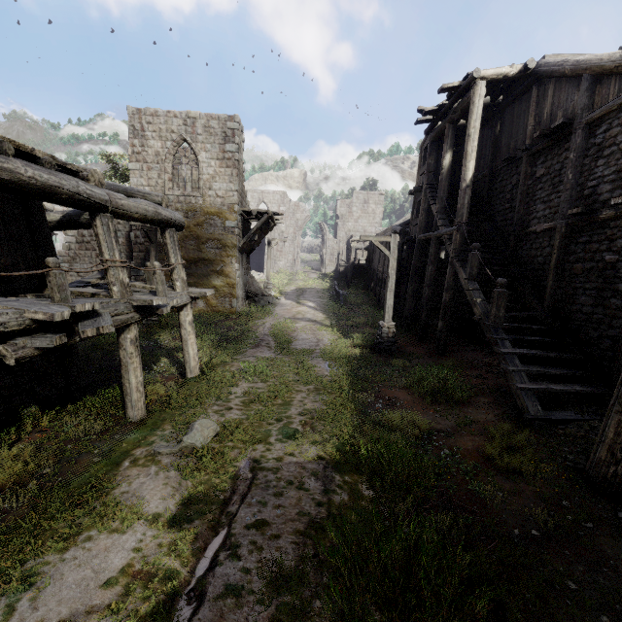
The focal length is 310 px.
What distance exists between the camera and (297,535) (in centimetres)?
399

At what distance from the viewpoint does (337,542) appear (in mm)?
3637

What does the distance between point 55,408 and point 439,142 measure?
18598 mm

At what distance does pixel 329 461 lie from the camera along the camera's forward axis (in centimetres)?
558

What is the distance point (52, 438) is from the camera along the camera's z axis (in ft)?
20.7

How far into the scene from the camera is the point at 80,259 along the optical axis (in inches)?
759

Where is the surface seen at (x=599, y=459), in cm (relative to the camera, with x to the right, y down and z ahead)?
(471, 242, 509)

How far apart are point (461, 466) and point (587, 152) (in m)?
9.59

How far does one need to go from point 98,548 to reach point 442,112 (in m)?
17.7

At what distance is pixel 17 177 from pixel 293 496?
253 inches

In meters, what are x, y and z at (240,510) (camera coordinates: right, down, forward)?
(-1.00, 2.82, 4.40)

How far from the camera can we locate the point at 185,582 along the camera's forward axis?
339cm

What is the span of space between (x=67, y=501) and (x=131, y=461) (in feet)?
3.29

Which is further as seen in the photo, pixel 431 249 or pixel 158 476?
pixel 431 249

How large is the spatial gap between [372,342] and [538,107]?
1061cm

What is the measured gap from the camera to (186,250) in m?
18.3

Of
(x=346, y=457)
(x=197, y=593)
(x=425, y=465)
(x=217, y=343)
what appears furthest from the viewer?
(x=217, y=343)

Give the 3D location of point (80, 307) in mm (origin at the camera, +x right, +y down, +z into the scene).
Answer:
(-3899, -57, 5254)

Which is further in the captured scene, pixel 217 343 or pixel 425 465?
pixel 217 343

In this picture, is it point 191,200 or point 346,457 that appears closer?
point 346,457

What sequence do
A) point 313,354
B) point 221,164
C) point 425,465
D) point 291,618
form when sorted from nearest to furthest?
point 291,618
point 425,465
point 313,354
point 221,164

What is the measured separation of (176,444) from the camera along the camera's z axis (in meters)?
5.81

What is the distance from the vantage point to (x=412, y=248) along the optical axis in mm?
18828
